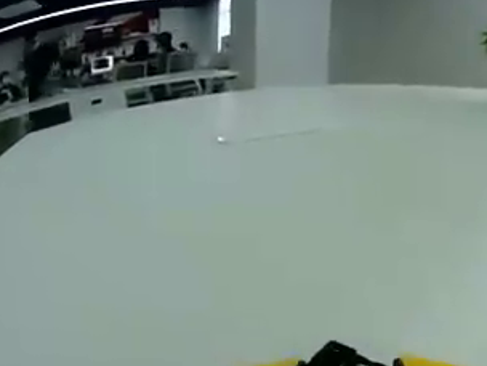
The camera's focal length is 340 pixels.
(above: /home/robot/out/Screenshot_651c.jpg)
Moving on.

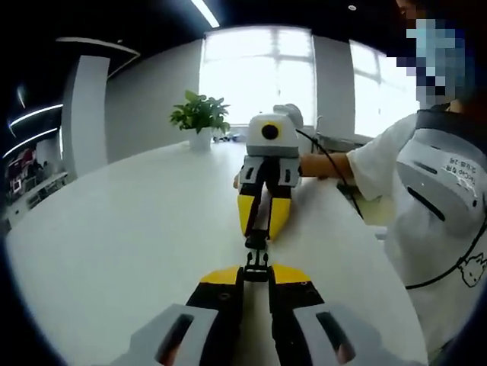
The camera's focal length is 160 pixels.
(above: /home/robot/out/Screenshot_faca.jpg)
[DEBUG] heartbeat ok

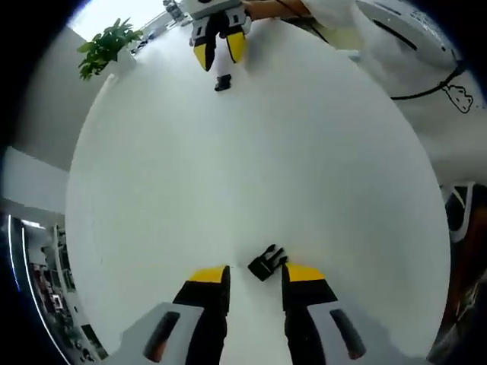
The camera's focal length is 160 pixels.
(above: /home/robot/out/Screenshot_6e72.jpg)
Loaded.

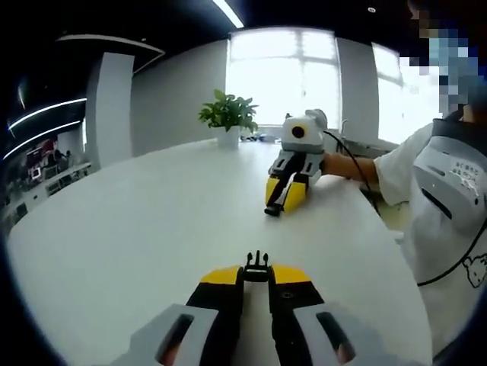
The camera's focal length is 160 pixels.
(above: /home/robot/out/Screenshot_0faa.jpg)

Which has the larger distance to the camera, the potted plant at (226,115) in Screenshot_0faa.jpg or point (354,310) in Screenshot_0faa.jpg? the potted plant at (226,115) in Screenshot_0faa.jpg
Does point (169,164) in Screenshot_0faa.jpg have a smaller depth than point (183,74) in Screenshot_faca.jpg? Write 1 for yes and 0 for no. 1
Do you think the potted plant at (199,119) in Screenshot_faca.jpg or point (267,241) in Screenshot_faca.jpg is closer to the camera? point (267,241) in Screenshot_faca.jpg
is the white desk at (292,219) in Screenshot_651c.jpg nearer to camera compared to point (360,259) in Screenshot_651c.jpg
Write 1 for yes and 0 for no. 0
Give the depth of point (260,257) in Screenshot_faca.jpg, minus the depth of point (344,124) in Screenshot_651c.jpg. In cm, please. -37.1 centimetres
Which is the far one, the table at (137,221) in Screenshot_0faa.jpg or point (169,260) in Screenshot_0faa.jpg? the table at (137,221) in Screenshot_0faa.jpg
